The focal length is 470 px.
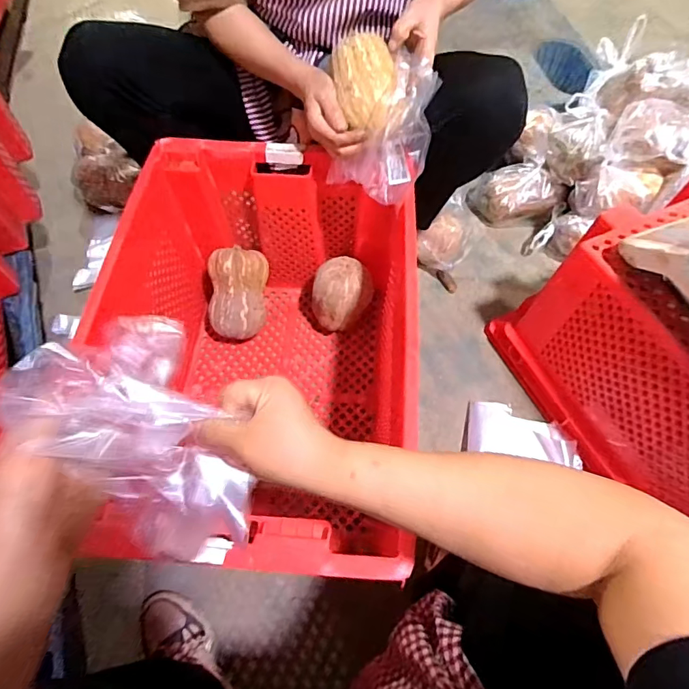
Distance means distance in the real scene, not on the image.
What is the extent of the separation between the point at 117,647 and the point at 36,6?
6.288ft

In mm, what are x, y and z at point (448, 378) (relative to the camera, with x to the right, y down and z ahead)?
(206, 68, 926)

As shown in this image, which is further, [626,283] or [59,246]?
[59,246]

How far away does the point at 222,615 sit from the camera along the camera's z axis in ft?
2.342

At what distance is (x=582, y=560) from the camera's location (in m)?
0.272

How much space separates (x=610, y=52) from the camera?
3.428 feet

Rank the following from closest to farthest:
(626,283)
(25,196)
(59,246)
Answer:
1. (626,283)
2. (25,196)
3. (59,246)

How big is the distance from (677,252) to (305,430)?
19.85 inches

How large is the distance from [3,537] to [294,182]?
66.5cm

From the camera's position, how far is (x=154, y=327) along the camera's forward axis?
0.432 meters

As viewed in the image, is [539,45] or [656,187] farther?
[539,45]

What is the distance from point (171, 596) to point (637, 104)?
1177mm

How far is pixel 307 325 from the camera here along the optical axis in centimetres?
97.3

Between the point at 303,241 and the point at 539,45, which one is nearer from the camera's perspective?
the point at 303,241

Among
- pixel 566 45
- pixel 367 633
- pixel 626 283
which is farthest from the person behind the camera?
pixel 566 45

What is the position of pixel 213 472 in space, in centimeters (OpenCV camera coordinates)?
(-9.5, 9.3, 34.1)

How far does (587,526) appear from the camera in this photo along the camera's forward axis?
275 millimetres

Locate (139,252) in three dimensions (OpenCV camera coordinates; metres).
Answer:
(-0.317, -0.143, 0.724)

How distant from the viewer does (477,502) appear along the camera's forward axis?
30.5 centimetres

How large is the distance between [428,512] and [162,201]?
2.225ft

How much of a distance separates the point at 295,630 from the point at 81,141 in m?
1.180

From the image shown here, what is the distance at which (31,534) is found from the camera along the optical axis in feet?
0.936

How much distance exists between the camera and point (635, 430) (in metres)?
0.699
